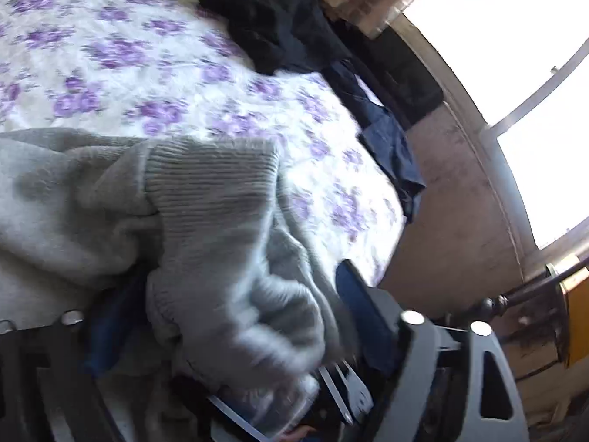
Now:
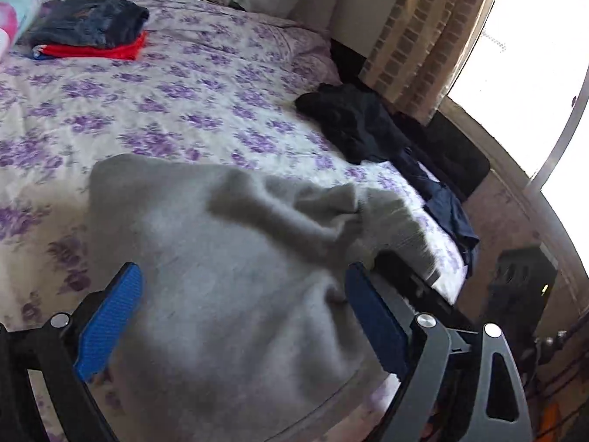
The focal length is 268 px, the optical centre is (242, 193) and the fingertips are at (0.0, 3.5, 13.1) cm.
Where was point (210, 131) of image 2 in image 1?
[49, 49]
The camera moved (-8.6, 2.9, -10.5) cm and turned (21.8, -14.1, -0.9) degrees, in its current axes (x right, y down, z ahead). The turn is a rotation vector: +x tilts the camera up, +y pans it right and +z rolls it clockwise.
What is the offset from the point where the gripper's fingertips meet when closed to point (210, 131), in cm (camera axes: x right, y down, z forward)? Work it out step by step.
Match in image 1: (49, 49)
Lens distortion: too large to triangulate
Estimated depth ≈ 36.6 cm
Right of the camera ≈ -4.4 cm
Down from the camera ≈ -8.7 cm
From the fingertips = (right, down, depth) - fingertips = (-4.4, -8.7, 36.6) - (0.0, 3.5, 13.1) = (-4.4, -12.2, 23.5) cm
Between the fingers? no
